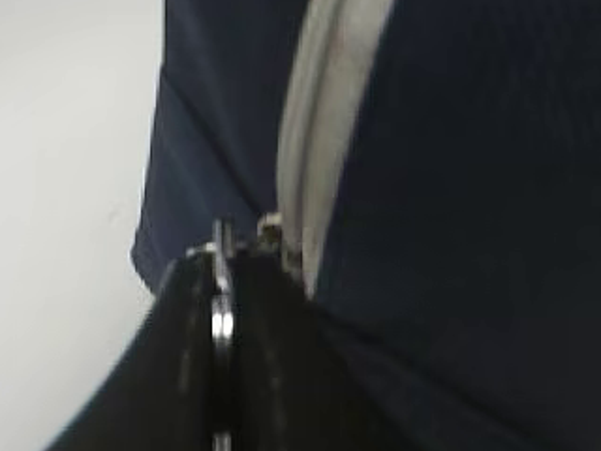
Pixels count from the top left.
Question: Estimate the camera's range to point (579, 79).
A. 3.7 inches
B. 6.6 inches
Answer: A

Question: How far away does point (568, 8) sit from the point where this was shot?
A. 3.6 inches
B. 1.7 inches
C. 7.3 inches
D. 0.8 inches
Answer: A

Question: Estimate the distance from the camera to point (556, 47).
A. 3.7 inches
B. 2.5 inches
Answer: A

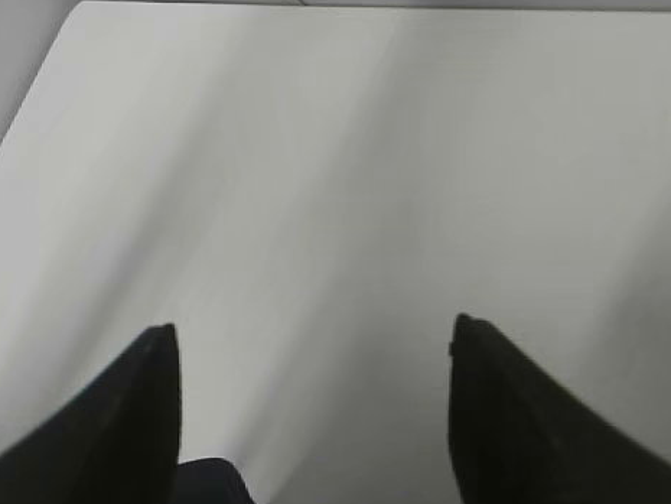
Question: Estimate the camera's range to point (583, 412).
A. 3.6 inches
B. 6.0 inches
C. 1.3 inches
D. 2.1 inches
Answer: A

Question: How far away does point (117, 334) sit from the point where this was shot?
A. 16.6 inches
B. 35.1 inches
Answer: A

Question: Estimate the distance from the camera to point (550, 471).
A. 3.1 inches
B. 6.0 inches
Answer: A

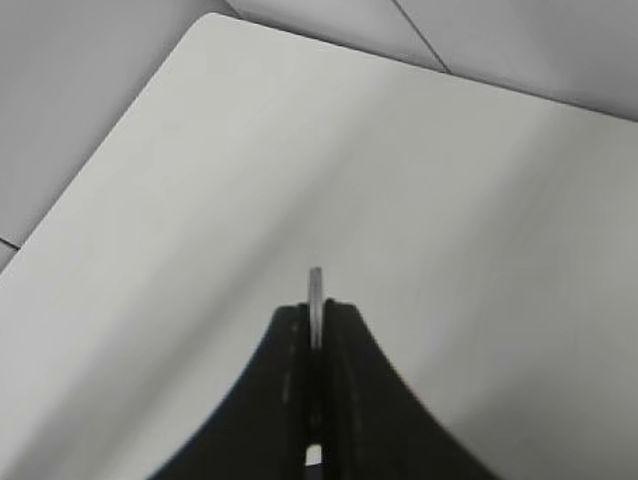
Question: Estimate the camera's range to point (138, 47).
A. 52.3 inches
B. 92.5 inches
C. 29.6 inches
D. 16.7 inches
Answer: C

Question: How far away does point (449, 229) sit from the point where this was shot?
A. 9.5 inches
B. 6.0 inches
C. 3.8 inches
D. 15.0 inches
Answer: D

Question: Estimate the distance from the camera to point (492, 17).
A. 26.4 inches
B. 13.6 inches
Answer: B

